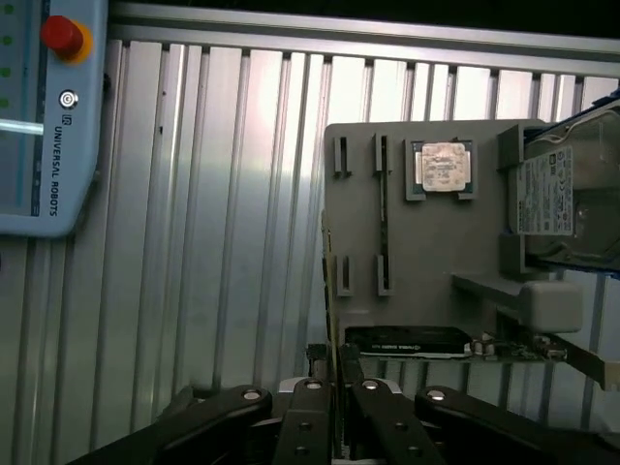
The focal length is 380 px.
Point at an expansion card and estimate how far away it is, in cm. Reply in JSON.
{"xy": [407, 339], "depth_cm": 29.0}
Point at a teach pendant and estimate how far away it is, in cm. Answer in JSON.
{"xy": [48, 116], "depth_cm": 33.5}
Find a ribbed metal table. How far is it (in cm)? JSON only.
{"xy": [224, 243], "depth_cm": 37.0}
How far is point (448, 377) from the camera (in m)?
0.366
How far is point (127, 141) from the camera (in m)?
0.373
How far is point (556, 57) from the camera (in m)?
0.360
